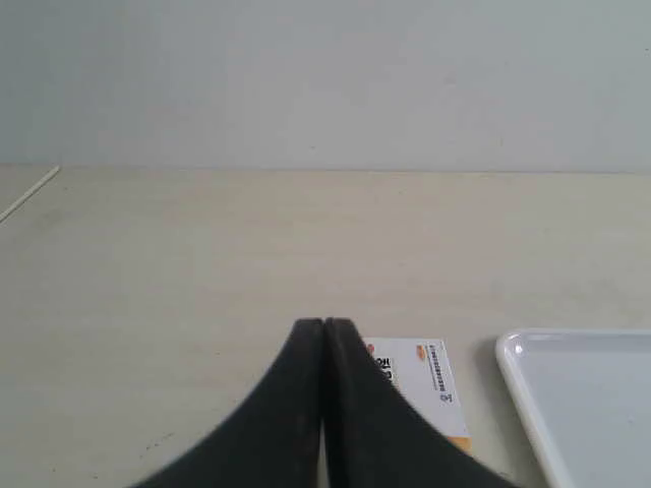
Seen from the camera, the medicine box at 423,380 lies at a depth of 36 cm.
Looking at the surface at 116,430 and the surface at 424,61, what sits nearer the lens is the surface at 116,430.
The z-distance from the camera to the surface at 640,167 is 67 cm.
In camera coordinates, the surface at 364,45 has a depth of 59 cm.
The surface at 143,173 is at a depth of 67 cm.
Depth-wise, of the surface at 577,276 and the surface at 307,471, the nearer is the surface at 307,471.
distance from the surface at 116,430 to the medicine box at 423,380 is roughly 21 cm
